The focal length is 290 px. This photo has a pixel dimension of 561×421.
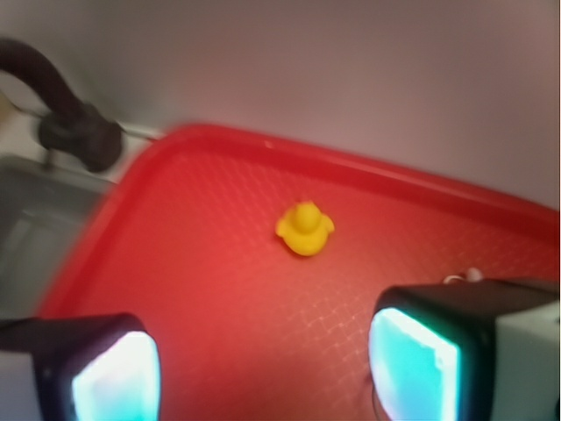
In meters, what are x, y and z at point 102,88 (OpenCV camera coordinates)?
(-0.137, -0.106, 0.232)

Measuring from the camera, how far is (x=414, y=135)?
187 mm

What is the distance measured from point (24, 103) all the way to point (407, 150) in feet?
1.114

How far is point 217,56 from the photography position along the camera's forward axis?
7.19 inches

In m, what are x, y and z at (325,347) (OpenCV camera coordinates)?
(0.034, 0.077, 0.165)

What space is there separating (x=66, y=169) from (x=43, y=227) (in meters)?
0.052

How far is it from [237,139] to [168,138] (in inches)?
2.09

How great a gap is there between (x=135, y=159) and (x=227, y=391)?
167 millimetres

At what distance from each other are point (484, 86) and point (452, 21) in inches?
1.64

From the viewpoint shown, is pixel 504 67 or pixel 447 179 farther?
pixel 447 179

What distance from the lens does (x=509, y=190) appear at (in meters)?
0.194

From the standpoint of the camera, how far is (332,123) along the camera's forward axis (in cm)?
19.9

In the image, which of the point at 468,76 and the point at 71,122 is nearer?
the point at 468,76

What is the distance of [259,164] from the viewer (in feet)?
0.732

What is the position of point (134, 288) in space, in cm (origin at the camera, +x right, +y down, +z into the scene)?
(-8.4, 4.7, 18.2)

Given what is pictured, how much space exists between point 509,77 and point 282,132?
0.141 meters

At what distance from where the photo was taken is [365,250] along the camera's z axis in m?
0.191

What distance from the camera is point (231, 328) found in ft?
0.560

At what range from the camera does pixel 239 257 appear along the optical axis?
0.624ft

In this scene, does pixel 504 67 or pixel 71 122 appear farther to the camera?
pixel 71 122

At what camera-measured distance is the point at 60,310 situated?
16.5 centimetres
